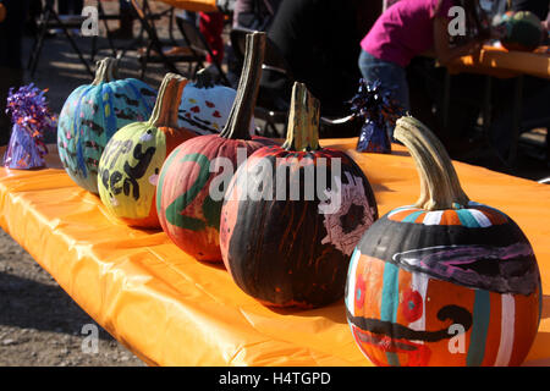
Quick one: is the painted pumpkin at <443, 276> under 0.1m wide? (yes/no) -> No.
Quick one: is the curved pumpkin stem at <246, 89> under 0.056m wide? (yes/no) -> Yes.
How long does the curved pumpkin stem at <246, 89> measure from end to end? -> It's about 0.16m long.
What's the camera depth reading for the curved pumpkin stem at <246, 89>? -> The depth is 1.51m.
